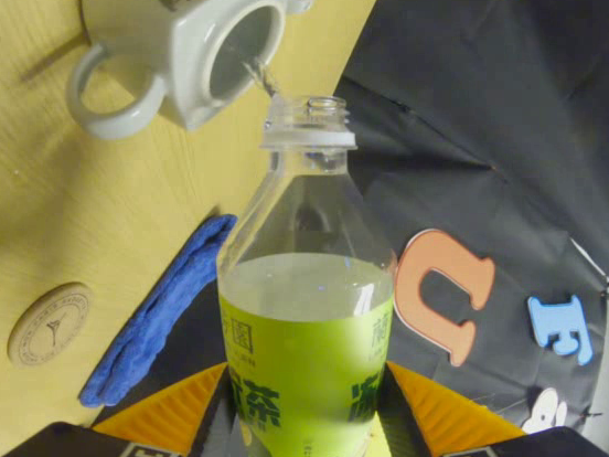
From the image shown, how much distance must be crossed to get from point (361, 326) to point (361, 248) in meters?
0.026

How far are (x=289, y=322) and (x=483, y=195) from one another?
105.5 centimetres

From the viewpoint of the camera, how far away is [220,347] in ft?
1.896

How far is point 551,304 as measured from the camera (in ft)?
3.167

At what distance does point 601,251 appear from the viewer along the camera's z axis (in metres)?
1.119

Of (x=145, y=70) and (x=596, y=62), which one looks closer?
(x=145, y=70)

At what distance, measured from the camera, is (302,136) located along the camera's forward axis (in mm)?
102

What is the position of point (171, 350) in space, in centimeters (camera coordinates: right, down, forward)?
(-23.1, 24.2, 55.3)

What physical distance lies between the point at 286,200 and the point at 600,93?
1227 mm

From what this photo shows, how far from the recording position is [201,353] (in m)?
0.564

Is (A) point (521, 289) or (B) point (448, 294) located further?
(A) point (521, 289)

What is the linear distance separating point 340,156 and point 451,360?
0.800 metres

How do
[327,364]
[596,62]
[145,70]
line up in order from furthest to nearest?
1. [596,62]
2. [327,364]
3. [145,70]

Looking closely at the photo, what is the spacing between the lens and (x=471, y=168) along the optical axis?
1000mm

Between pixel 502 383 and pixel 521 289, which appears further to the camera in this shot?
pixel 521 289

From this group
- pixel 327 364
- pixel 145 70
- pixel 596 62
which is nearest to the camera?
pixel 145 70

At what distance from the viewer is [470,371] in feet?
2.418

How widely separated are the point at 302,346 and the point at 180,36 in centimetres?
9.1

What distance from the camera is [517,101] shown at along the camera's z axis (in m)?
0.758

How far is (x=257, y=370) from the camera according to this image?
0.102m

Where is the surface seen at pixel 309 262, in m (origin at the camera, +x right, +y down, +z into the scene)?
(0.001, 0.011, 0.098)

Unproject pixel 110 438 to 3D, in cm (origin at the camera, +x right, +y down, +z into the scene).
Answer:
(-5.1, 6.4, 6.7)

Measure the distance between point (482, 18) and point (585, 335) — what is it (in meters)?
1.304
